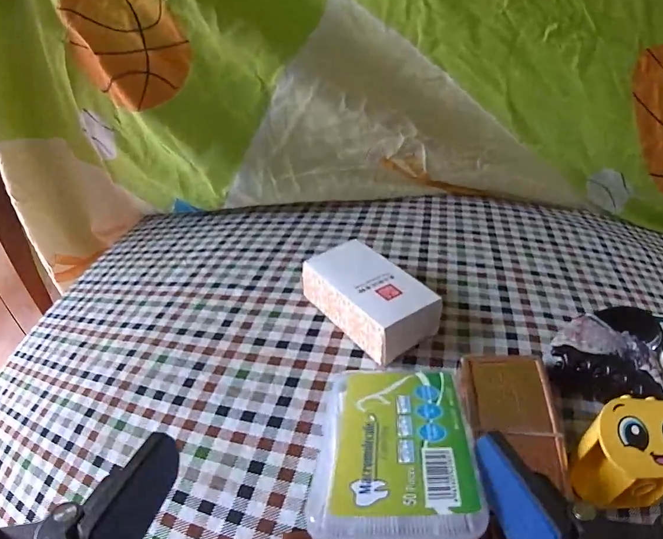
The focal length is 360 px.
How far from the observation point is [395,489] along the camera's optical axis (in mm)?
86

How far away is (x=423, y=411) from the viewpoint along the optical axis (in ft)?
0.385

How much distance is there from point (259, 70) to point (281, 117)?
4.8 cm

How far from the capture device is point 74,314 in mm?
249

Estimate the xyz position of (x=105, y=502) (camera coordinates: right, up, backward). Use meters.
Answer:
(-0.053, -0.051, -0.058)

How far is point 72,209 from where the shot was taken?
1.229ft

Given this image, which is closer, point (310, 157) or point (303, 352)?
point (303, 352)

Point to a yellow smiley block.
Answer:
(635, 455)

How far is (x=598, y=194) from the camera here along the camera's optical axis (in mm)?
282

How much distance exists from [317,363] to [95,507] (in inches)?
5.35

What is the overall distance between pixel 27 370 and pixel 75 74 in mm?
286

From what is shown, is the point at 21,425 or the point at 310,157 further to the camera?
the point at 310,157

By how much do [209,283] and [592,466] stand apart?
25.9cm

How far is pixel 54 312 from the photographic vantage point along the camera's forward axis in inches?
10.04

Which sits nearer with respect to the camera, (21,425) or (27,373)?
(21,425)

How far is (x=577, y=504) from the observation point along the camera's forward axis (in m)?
0.057

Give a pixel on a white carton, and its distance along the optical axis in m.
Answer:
(371,299), 0.182 m

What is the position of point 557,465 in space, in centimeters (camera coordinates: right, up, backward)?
(8.9, -7.1, -10.3)

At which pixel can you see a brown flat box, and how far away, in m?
(512, 402), 0.131 m

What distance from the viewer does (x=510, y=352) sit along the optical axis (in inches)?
6.84

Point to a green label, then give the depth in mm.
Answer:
(394,461), 96 mm
